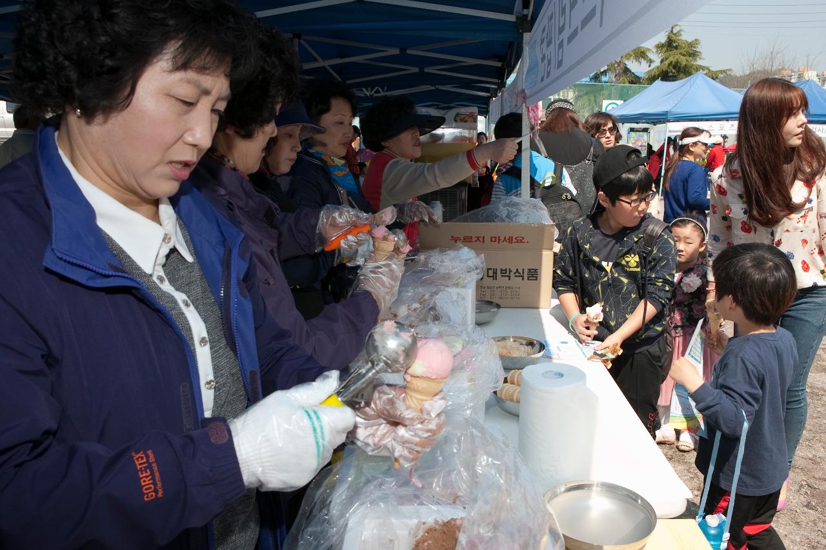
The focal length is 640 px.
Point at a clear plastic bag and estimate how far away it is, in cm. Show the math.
Position in the image: (509, 212)
Endpoints: (453, 220), (547, 209)
Size in the image = √((547 − 453)² + (220 − 209)²) = 95 px
Actual size ≈ 35.1 cm
Depth = focal length × actual size ÷ size in the image = 640 × 35.1 ÷ 95 = 236.5 cm
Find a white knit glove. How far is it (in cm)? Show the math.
Position in the image: (289, 435)
Endpoints: (242, 475), (337, 385)
Size in the image = √((337 − 242)² + (475 − 385)²) = 131 px
Actual size ≈ 15.6 cm
Depth = focal length × actual size ÷ size in the image = 640 × 15.6 ÷ 131 = 76.2 cm
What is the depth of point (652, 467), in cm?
113.5
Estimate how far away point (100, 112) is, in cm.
78.9
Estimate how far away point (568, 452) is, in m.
1.04
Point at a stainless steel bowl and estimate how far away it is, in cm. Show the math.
Position in the image: (601, 516)
Endpoints: (545, 500), (655, 527)
Size in the image = √((655 − 545)² + (527 − 500)²) = 113 px
Actual size ≈ 16.9 cm
Depth = focal length × actual size ÷ size in the image = 640 × 16.9 ÷ 113 = 95.7 cm
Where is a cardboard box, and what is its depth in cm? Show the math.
Position in the image: (503, 259)
Endpoints: (421, 225), (551, 281)
Size in the image = √((551 − 421)² + (281 − 225)²) = 142 px
Actual size ≈ 47.3 cm
Depth = focal length × actual size ÷ size in the image = 640 × 47.3 ÷ 142 = 213.2 cm
